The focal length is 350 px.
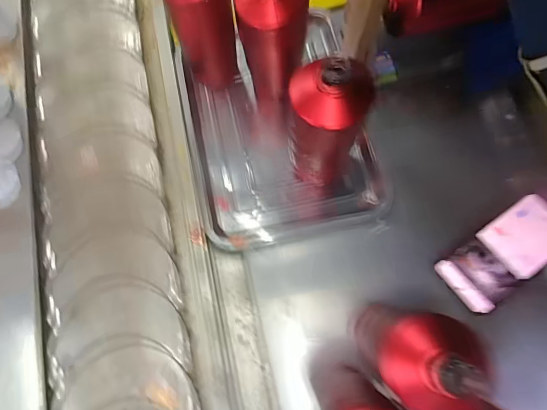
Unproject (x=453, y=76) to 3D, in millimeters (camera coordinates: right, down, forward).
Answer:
(258, -187, 538)

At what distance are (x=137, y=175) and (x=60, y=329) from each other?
0.753 feet

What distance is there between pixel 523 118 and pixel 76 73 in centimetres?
65.8

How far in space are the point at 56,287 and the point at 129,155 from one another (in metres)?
0.209

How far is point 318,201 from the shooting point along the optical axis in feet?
1.645

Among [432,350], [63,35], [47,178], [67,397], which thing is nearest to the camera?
[432,350]

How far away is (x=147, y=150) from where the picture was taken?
0.494m

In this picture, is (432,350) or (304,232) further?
(304,232)

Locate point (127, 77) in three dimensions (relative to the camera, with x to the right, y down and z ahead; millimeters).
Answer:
(-229, -199, 528)

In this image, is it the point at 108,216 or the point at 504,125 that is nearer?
the point at 108,216

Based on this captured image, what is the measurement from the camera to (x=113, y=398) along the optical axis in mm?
425

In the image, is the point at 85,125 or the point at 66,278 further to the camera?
the point at 85,125

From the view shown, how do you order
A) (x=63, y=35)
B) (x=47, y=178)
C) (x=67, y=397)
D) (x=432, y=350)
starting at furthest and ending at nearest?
1. (x=63, y=35)
2. (x=47, y=178)
3. (x=67, y=397)
4. (x=432, y=350)

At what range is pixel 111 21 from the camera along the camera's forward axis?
55.4 centimetres

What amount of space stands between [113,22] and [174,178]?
11.48 inches

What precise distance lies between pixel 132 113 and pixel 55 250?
22.7 centimetres

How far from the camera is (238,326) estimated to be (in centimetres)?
50.0

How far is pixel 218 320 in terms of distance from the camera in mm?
434

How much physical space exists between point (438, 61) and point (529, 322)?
0.417m

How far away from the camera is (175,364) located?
43.3 cm

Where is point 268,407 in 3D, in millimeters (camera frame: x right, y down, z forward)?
(-8, 273, 475)

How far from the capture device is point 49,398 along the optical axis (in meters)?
0.420

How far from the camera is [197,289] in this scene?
0.451m
